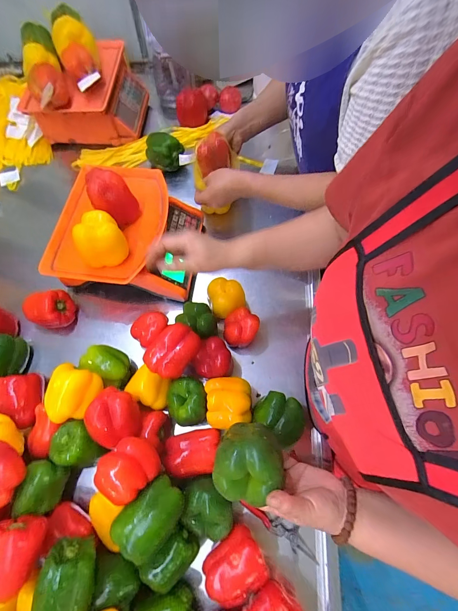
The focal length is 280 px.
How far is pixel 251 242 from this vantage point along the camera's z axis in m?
0.445

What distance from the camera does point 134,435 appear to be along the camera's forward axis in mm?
435

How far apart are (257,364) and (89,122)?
30.31 inches

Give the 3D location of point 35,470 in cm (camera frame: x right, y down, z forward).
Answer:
(-31.4, 26.9, 43.5)

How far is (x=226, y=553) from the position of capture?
1.323 ft

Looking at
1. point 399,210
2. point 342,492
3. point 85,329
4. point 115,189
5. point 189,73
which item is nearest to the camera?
point 399,210

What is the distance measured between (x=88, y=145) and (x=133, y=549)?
3.286ft

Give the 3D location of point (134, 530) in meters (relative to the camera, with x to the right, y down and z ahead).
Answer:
(-0.127, 0.303, 0.360)

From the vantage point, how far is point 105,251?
19.78 inches

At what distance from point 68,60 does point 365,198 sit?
2.700 ft

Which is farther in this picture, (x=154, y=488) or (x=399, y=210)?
(x=154, y=488)

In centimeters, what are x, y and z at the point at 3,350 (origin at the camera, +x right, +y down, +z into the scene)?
(-43.9, 8.8, 53.0)

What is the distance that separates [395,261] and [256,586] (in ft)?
1.561

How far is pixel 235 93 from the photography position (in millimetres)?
905

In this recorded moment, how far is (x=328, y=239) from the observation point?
0.460m

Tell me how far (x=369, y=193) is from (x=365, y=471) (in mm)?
274

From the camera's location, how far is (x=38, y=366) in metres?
0.582

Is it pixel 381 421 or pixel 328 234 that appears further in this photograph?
pixel 328 234

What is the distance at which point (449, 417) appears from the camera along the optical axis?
207 millimetres

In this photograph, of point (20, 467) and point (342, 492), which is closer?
point (342, 492)

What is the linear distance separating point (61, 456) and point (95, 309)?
365 millimetres

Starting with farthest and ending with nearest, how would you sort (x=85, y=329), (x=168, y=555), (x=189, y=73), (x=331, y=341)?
(x=189, y=73), (x=85, y=329), (x=168, y=555), (x=331, y=341)

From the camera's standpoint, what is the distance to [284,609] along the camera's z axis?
0.381 m
